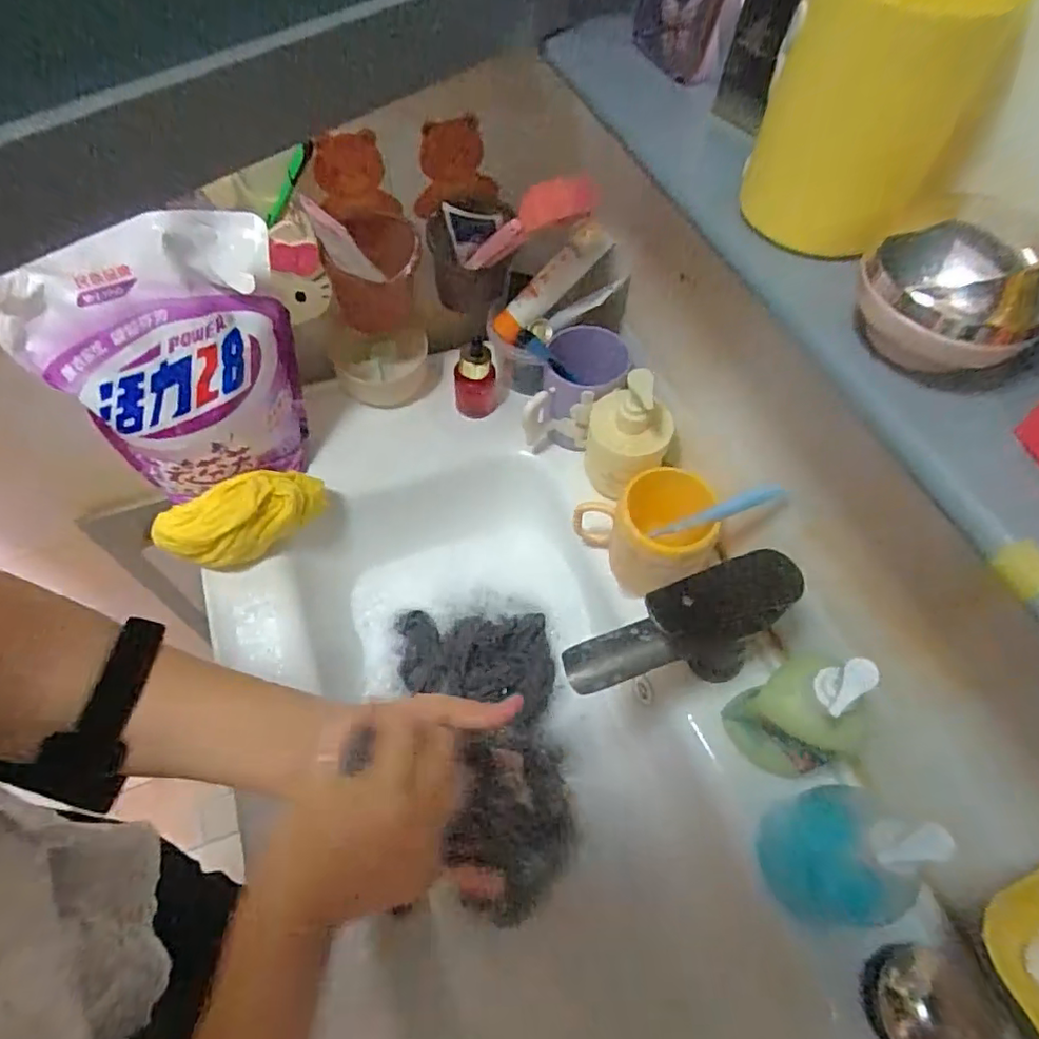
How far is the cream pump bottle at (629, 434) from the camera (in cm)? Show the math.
Opposite edges: (647, 368), (608, 499)
True size ≈ 13.0 cm
Size in the image = sqrt((647 - 608)^2 + (499 - 368)^2) = 137 px
Focal length ≈ 620 px
Distance from the camera = focal length * true size / size in the image = 620 * 13.0 / 137 = 58.8 cm
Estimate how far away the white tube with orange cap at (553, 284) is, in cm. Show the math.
Opposite edges: (604, 229), (498, 338)
True size ≈ 16.3 cm
Size in the image = sqrt((604 - 498)^2 + (338 - 229)^2) = 152 px
Distance from the camera = focal length * true size / size in the image = 620 * 16.3 / 152 = 66.5 cm
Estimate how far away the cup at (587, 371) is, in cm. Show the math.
Opposite edges: (623, 340), (551, 440)
True size ≈ 13.1 cm
Size in the image = sqrt((623 - 551)^2 + (440 - 340)^2) = 123 px
Distance from the camera = focal length * true size / size in the image = 620 * 13.1 / 123 = 66.0 cm
